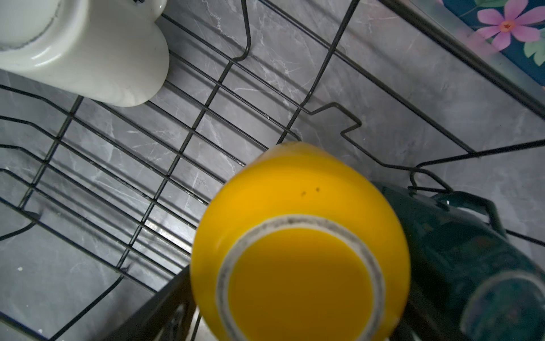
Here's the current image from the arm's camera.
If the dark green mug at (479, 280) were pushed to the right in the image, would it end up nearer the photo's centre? no
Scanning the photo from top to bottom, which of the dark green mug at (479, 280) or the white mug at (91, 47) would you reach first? the white mug
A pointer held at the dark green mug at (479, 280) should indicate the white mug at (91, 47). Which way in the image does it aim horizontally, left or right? left
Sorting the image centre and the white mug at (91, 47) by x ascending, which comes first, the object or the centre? the object
